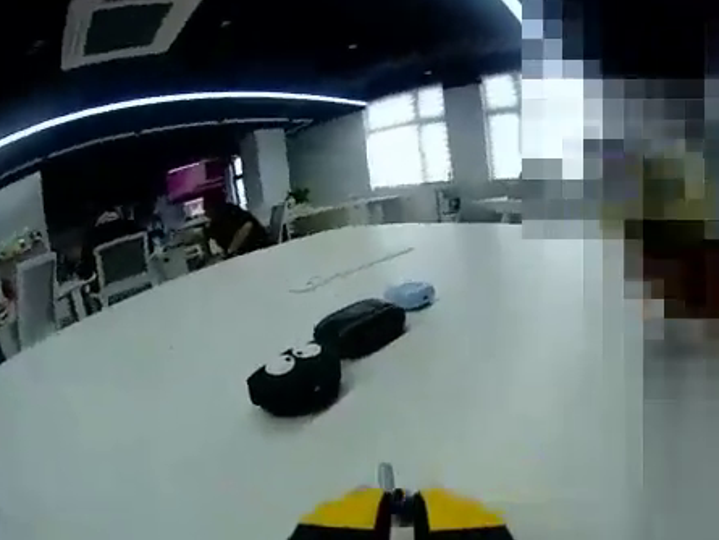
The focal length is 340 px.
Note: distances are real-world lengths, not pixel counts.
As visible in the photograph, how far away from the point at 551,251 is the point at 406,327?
395 millimetres

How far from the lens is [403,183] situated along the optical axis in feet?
17.20

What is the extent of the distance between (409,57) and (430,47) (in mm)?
344

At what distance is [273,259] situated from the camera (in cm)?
87.0

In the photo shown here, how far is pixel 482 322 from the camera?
30.8 cm

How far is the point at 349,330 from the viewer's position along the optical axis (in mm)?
280

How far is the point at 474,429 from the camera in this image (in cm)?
16.9

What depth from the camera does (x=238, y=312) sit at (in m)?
0.47

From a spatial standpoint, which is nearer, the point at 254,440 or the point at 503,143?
the point at 254,440

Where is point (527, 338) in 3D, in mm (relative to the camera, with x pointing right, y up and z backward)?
(144, -56, -262)

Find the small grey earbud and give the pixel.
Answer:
(385, 477)

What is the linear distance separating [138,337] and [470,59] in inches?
182.79

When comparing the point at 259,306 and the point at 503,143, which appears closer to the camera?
the point at 259,306

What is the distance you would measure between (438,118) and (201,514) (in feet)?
17.36

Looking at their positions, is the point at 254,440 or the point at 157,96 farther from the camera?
the point at 157,96

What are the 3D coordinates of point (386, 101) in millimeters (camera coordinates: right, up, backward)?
(366, 2788, -5095)

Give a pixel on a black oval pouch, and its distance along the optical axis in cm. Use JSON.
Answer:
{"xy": [359, 327], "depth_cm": 28.5}

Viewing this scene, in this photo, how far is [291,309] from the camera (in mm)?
433

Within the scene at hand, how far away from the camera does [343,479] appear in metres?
0.15

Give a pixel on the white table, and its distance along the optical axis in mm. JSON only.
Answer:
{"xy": [134, 437], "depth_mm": 199}
